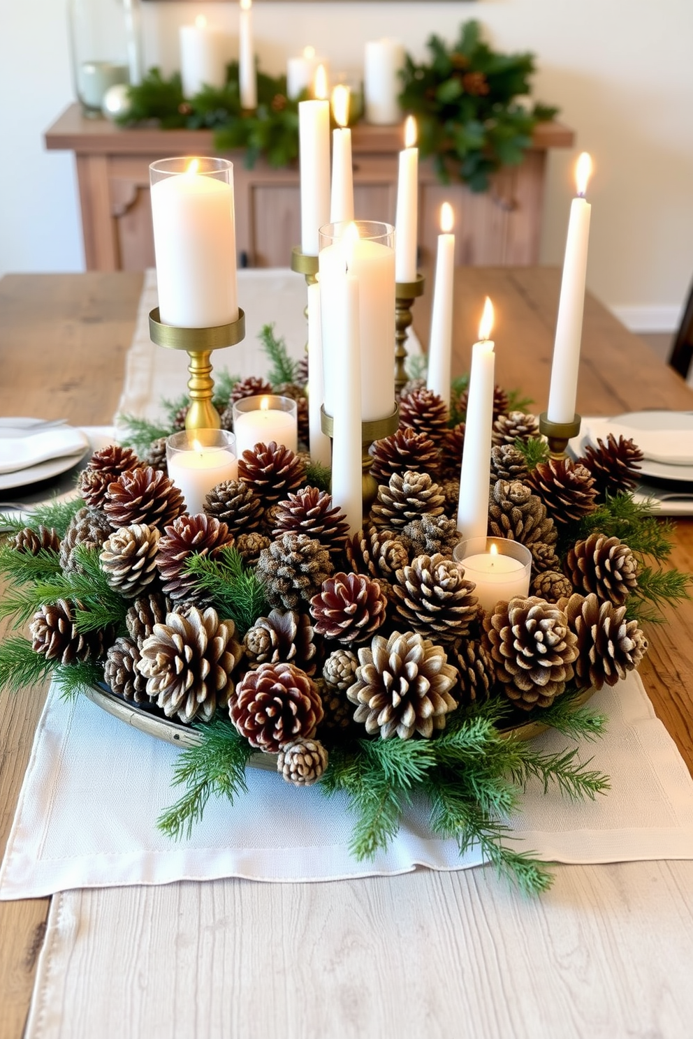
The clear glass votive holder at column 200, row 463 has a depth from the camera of 1249 mm.
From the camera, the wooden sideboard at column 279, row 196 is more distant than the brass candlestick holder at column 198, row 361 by 1885 mm.
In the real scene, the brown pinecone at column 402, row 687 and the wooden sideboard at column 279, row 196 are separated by 2285 mm, point to point.
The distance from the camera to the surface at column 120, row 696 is 1146 mm.
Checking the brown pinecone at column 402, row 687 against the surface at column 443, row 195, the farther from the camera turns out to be the surface at column 443, row 195.
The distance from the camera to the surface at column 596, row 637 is 1132 mm.
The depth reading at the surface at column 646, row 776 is 1144 mm.
